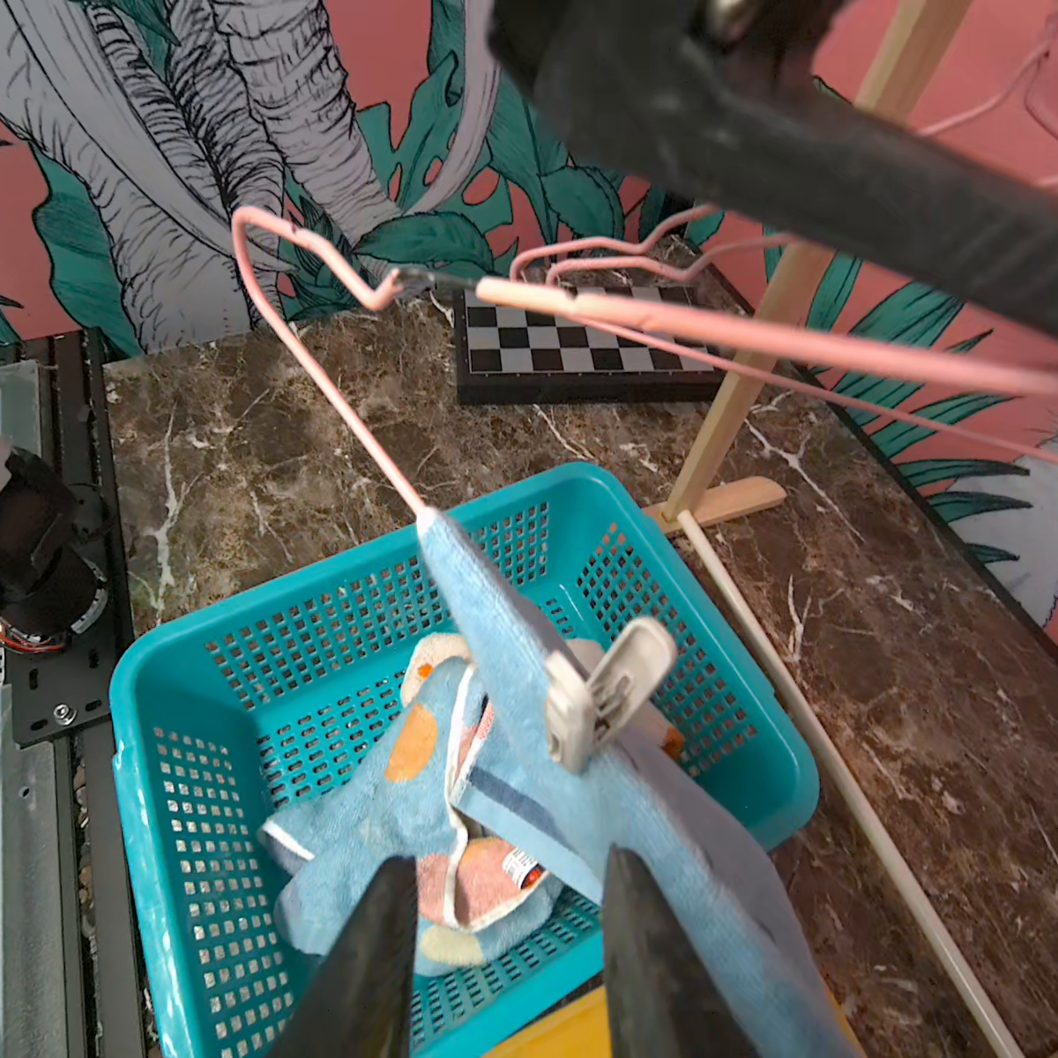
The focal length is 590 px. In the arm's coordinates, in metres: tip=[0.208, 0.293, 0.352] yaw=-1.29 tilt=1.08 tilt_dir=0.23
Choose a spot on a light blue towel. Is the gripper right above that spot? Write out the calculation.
Light blue towel: pixel (629, 802)
Spot straight below the gripper: (453, 958)
Gap right in the picture ≈ 0.040 m
Gap up in the picture ≈ 0.026 m
Picture right, in the arm's axes = (cos(yaw), sin(yaw)) = (cos(-1.29), sin(-1.29)) = (0.277, -0.961)
Picture up, in the arm's axes = (-sin(yaw), cos(yaw)) = (0.961, 0.277)
Move = gap right × picture right + gap up × picture up = 0.040 × (0.277, -0.961) + 0.026 × (0.961, 0.277) = (0.036, -0.031) m
Goal = tip + move = (0.208, 0.293) + (0.036, -0.031) = (0.244, 0.262) m
Length of the move = √(0.036² + (-0.031)²) = 0.048 m
Lined up (within 0.02 m)? 0.048 ≥ 0.02, so no
